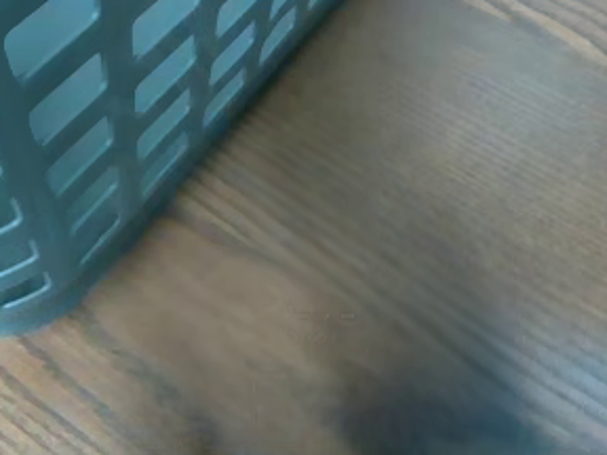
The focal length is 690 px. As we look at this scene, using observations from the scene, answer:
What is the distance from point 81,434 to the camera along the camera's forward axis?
0.752 ft

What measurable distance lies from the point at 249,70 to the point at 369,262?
89mm

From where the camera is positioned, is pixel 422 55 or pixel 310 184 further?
pixel 422 55

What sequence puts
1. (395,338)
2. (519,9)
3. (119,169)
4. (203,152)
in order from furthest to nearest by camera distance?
1. (519,9)
2. (203,152)
3. (395,338)
4. (119,169)

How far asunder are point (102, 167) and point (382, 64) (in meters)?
0.18

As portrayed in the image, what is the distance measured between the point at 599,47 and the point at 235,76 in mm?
196

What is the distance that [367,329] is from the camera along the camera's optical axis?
260 millimetres

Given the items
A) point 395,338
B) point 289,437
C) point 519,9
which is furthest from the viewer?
point 519,9

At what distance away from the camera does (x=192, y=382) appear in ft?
0.80

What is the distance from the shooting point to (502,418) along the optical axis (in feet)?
0.81

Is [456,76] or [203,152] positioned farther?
[456,76]

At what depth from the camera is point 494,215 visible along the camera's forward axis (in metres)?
0.29

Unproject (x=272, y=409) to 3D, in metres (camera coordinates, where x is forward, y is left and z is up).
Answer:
(0.241, 0.011, -0.065)

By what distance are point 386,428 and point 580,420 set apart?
0.07 m

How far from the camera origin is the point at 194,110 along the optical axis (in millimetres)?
233

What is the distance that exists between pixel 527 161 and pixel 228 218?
0.13 metres

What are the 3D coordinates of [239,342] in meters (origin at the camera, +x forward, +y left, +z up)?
(0.252, 0.024, -0.043)

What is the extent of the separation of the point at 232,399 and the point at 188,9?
0.439 feet

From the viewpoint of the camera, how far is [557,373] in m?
0.26

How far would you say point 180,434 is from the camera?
0.764ft

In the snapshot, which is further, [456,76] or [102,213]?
[456,76]

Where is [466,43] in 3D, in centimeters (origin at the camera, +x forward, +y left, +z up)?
(34.1, -7.8, 8.9)

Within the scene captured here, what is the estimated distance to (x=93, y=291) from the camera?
0.26m
